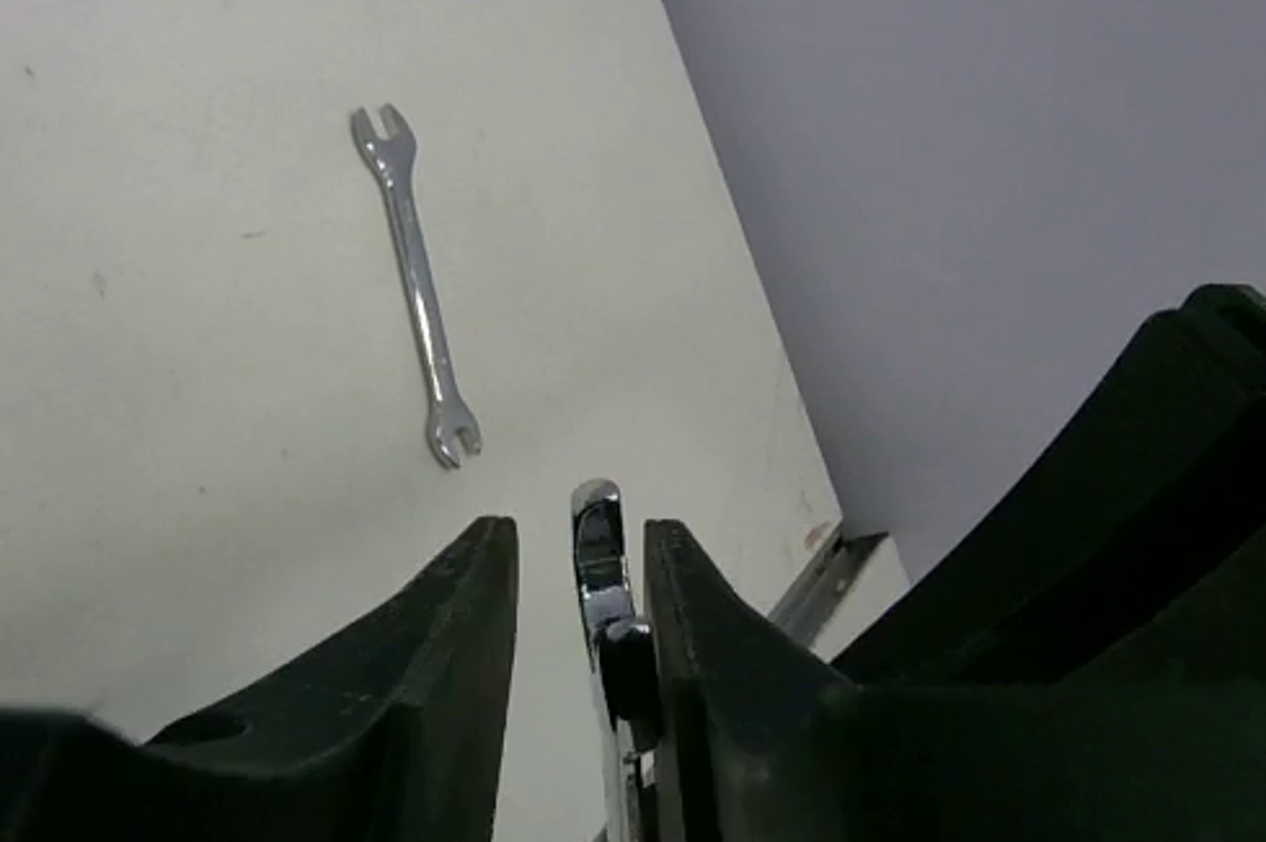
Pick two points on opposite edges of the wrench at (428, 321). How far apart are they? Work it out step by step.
True span ≈ 12.9 cm
Opposite edges: (383, 137), (461, 451)
Span in pixels = √((461 - 383)² + (451 - 137)²) = 324 px
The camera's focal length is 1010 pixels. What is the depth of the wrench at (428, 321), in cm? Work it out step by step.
Depth = focal length × true span / span in pixels = 1010 × 12.9 / 324 = 40.2 cm
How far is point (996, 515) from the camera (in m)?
0.151
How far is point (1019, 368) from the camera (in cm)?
67.1
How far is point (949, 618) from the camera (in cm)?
14.8
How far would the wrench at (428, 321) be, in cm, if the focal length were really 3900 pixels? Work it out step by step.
Depth = focal length × true span / span in pixels = 3900 × 12.9 / 324 = 155.3 cm
